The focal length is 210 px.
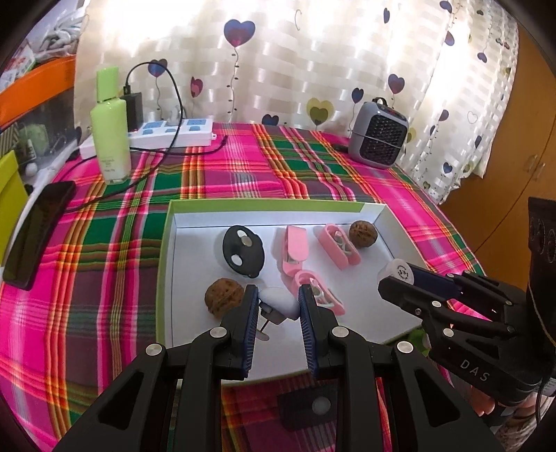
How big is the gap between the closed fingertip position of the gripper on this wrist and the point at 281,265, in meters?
0.062

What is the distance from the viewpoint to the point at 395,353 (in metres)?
0.062

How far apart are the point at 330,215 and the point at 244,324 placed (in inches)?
6.78

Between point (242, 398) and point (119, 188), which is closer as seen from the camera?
point (242, 398)

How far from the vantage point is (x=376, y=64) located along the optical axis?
38.5 centimetres

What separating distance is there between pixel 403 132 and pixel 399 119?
0.031 meters

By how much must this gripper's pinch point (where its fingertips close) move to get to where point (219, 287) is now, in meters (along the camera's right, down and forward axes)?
(-0.040, 0.000, 0.009)

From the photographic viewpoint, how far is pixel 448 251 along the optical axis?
274 mm

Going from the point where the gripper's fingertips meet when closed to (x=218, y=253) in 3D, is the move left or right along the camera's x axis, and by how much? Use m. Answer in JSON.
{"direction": "left", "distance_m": 0.052}

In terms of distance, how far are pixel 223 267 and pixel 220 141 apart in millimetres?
256

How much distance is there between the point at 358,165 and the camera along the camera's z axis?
15.47 inches

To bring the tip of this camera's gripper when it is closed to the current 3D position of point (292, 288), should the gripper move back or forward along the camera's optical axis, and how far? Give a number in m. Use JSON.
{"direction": "forward", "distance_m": 0.038}

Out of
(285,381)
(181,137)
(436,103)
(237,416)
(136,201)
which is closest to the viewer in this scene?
(237,416)

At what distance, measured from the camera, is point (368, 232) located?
211 millimetres

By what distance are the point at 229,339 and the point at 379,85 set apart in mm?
673

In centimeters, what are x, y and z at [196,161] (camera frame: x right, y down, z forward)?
(-11.5, -10.8, 27.7)

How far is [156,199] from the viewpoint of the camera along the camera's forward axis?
213mm

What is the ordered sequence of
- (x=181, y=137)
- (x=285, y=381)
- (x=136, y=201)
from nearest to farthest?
1. (x=285, y=381)
2. (x=136, y=201)
3. (x=181, y=137)

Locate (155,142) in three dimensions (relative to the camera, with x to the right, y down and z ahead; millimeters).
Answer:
(-195, -150, 277)

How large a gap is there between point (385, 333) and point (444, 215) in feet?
1.172

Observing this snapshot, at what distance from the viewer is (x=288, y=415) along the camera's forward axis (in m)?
0.095

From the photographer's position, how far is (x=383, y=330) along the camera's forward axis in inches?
6.50

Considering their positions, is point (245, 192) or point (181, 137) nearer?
point (245, 192)

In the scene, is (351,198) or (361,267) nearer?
(361,267)

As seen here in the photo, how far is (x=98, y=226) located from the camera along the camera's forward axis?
0.171 metres

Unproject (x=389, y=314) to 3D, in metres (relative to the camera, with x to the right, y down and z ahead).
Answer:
(0.107, 0.075, 0.177)

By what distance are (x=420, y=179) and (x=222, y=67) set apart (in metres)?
0.879
